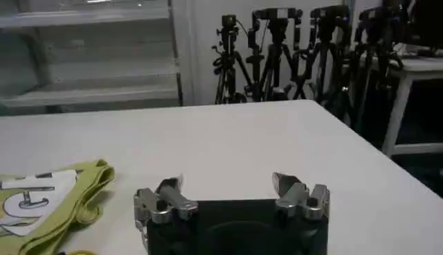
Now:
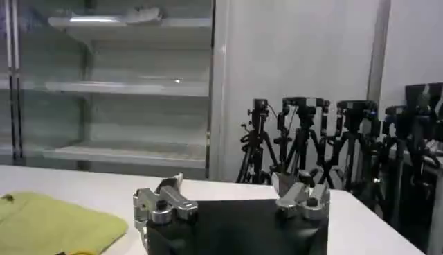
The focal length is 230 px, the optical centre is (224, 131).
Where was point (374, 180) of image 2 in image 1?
[343, 88]
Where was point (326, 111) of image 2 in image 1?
[299, 22]
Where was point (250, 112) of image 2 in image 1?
[219, 32]
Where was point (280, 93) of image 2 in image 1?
[251, 7]
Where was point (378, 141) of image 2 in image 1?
[351, 49]
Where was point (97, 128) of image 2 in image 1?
[57, 69]
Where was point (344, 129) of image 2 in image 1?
[317, 41]
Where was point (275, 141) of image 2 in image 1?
[247, 60]
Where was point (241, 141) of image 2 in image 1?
[214, 64]
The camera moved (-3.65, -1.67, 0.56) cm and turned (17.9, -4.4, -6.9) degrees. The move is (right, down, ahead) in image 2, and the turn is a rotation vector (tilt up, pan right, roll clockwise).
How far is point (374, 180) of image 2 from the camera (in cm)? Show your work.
Same point in image 1: (343, 88)
Lens distortion: small
Corrected for the turn = (343, 88) rotated by (-17.9, 4.4, 6.9) degrees = (367, 177)
Parallax in x = 367 − 374 = -7 px, too small to triangulate
Estimated depth ≈ 109.1 cm
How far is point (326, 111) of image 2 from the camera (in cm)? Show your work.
Same point in image 1: (299, 22)
Lens distortion: small
Corrected for the turn = (299, 22) rotated by (-17.9, 4.4, 6.9) degrees = (320, 109)
Parallax in x = 320 − 326 = -6 px, too small to triangulate
Estimated depth ≈ 134.7 cm
